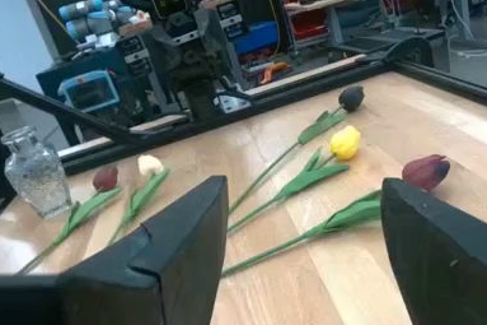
With the camera turned upside down around its lens axis, which side of the dark red tulip at (x=426, y=170) would the yellow tulip at (x=345, y=142) be on, left or right? Answer: right
Hit the yellow tulip at (x=345, y=142) sideways toward the farthest side edge of the frame. Which way is that, right or left? Answer: left
Does the dark red tulip at (x=426, y=170) appear somewhere other than left of the photo's centre? Answer: yes
